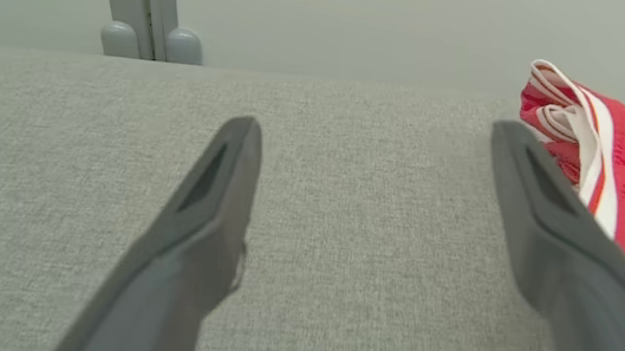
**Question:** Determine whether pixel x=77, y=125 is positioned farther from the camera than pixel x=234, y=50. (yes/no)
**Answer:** No.

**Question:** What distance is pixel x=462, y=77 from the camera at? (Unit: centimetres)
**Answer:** Around 69.2 centimetres.

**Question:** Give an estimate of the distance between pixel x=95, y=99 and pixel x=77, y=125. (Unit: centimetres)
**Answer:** Around 3.1 centimetres.

